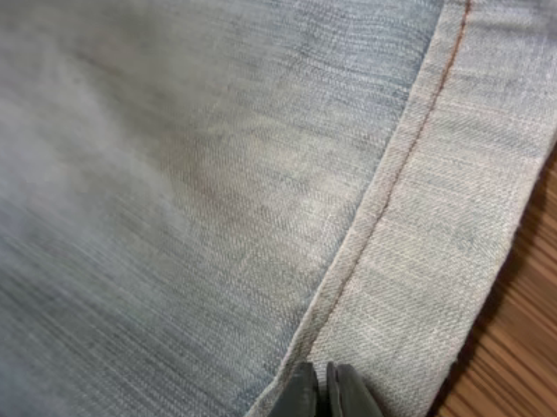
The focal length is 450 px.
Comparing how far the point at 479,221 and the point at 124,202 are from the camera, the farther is the point at 124,202.
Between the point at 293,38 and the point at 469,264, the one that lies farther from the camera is the point at 293,38.
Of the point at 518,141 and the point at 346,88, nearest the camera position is the point at 518,141.
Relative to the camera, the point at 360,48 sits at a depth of 11.7 cm.
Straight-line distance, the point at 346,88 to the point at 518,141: 4.4 cm.
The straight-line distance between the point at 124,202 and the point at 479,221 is 9.6 cm.
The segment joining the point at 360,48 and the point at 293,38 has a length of 2.1 cm.
